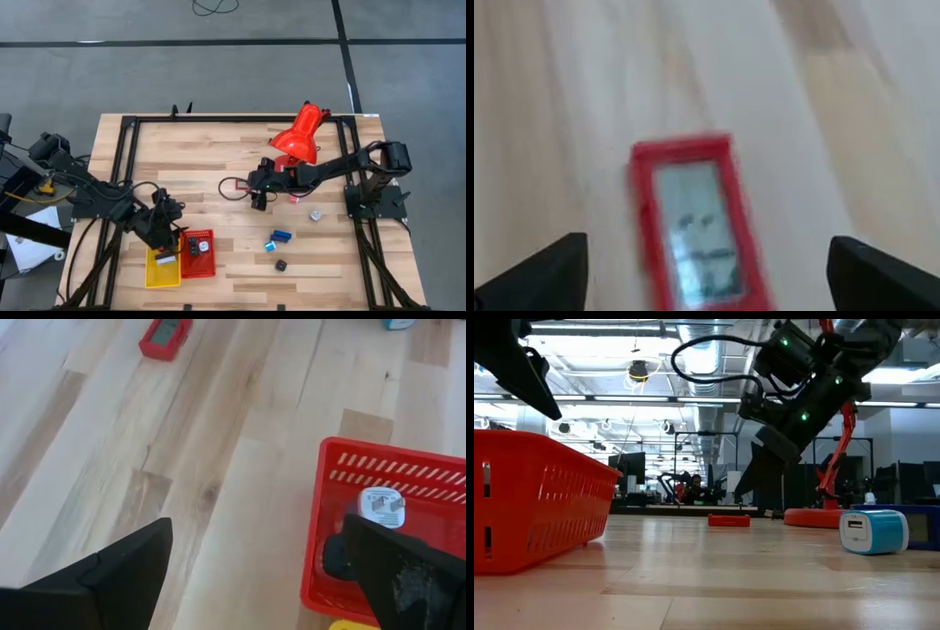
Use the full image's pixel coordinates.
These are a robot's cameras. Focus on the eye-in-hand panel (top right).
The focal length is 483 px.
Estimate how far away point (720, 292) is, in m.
0.149
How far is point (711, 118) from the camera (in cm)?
18.5
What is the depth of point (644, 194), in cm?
15.7
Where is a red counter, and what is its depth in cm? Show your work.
Location: (699, 249)
Edge pixels: (642, 243), (748, 221)
Apparent span = √((748 − 642)² + (243 − 221)²) = 108 px
Real span ≈ 3.5 cm
Depth = focal length × real span / apparent span = 483 × 3.5 / 108 = 15.7 cm
